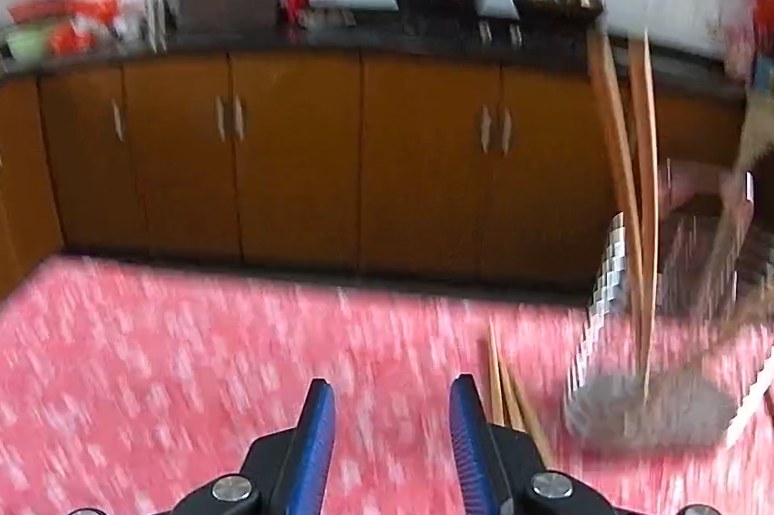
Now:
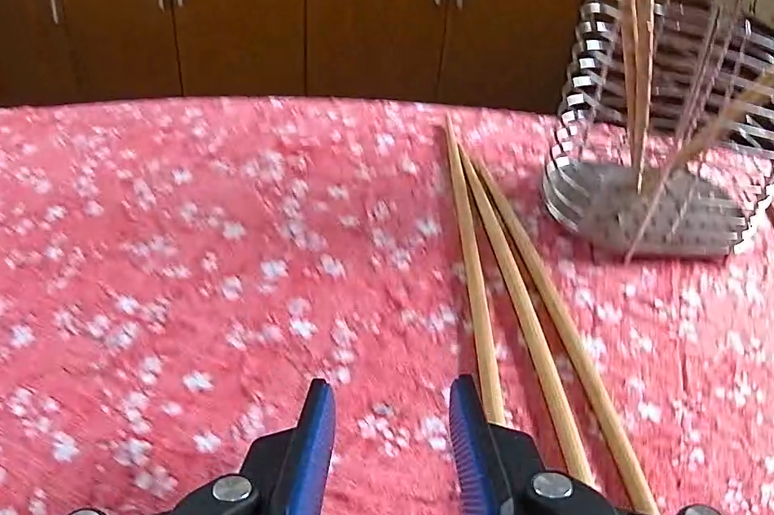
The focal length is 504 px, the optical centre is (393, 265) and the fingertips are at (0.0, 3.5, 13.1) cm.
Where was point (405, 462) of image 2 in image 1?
out of view
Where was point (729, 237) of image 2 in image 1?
[720, 426]
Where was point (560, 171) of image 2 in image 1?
[580, 380]
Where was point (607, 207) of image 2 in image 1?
[615, 417]
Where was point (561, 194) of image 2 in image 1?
[579, 405]
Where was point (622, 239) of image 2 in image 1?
[625, 439]
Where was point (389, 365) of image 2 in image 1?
out of view
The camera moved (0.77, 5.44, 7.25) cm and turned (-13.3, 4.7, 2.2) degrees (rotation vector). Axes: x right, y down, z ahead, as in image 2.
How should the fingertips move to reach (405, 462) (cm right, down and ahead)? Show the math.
Match in image 1: out of view, so can't triangulate
Estimated depth ~ 15.7 cm
Right of the camera ~ 0.4 cm
Down from the camera ~ 6.5 cm
From the fingertips = (right, down, depth) - fingertips = (0.4, 6.5, 15.7) - (0.0, 3.5, 13.1) = (0.4, 3.0, 2.6) cm
Between the fingers? no
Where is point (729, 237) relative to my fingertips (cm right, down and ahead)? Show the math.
Match in image 1: (720, 426)
Lens distortion: too large to triangulate
Estimated depth ~ 24.9 cm
Right of the camera ~ 19.8 cm
Down from the camera ~ -1.7 cm
From the fingertips = (right, down, depth) - fingertips = (19.8, -1.7, 24.9) - (0.0, 3.5, 13.1) = (19.8, -5.2, 11.8) cm
Between the fingers? no
